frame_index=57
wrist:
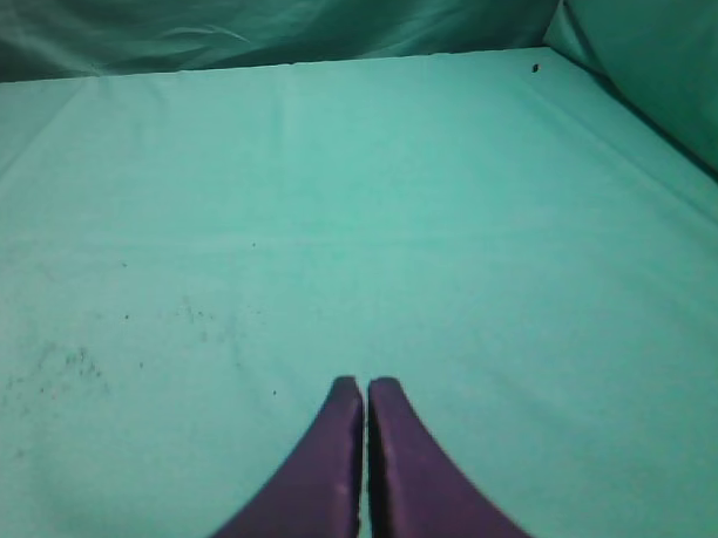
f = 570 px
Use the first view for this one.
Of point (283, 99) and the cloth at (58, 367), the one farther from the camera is point (283, 99).
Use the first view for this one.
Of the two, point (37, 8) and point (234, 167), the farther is point (37, 8).
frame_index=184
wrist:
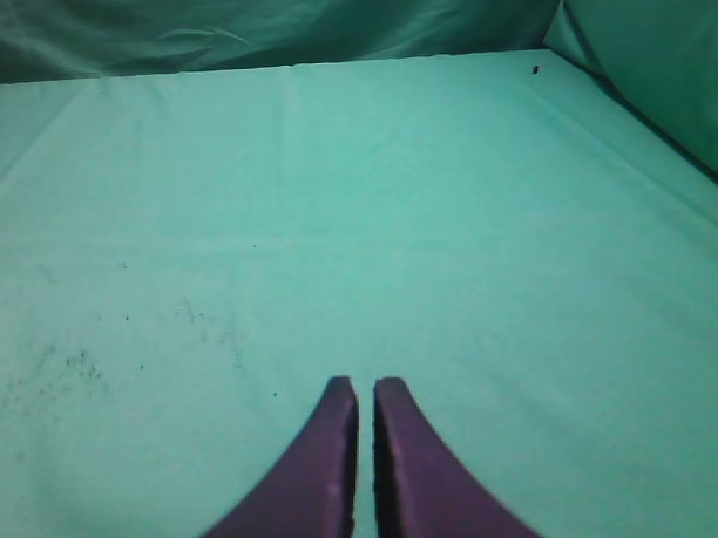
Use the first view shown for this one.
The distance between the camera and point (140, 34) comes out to 68.1cm.
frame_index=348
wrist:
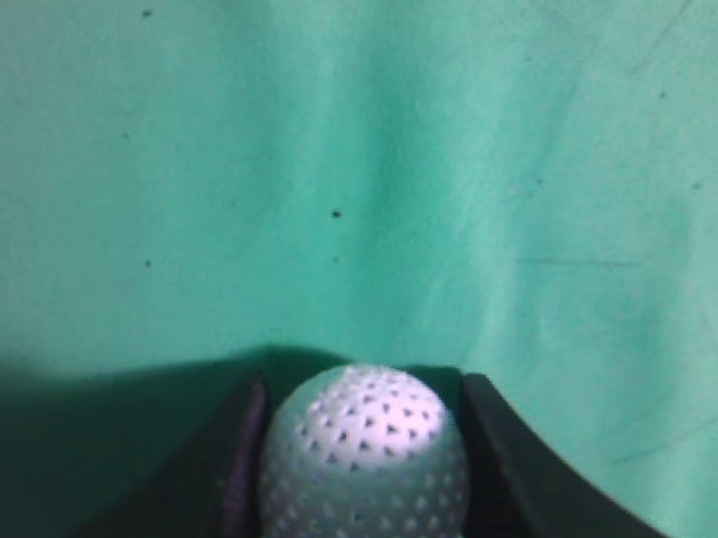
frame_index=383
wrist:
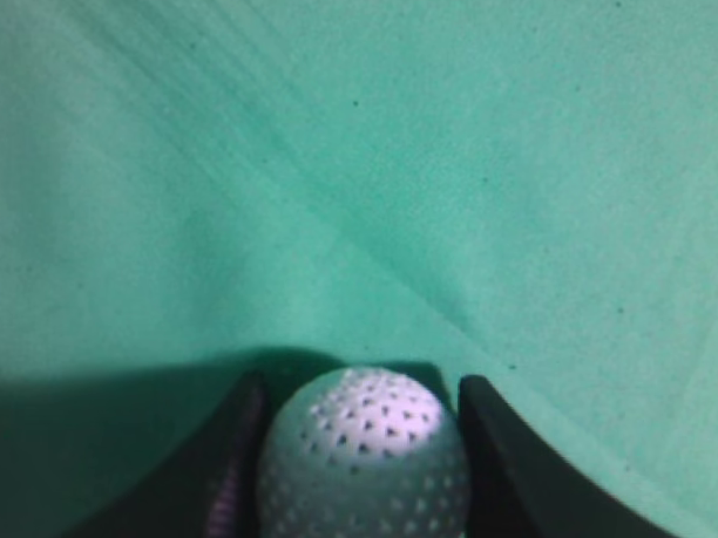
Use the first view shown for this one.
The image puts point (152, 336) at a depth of 33.9cm.
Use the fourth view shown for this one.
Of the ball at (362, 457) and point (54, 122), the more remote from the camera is point (54, 122).
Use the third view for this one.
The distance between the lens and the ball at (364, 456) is 9.6cm.
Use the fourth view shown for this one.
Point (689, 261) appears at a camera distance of 14.4cm.
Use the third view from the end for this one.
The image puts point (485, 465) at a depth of 26.5cm.
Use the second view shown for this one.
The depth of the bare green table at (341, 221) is 42.0cm.
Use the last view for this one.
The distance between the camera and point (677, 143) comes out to 14.1cm.
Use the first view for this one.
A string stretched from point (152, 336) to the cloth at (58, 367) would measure 5.0cm.
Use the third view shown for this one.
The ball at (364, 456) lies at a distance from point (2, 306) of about 9.4cm.
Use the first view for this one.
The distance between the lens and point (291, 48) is 65.2cm.
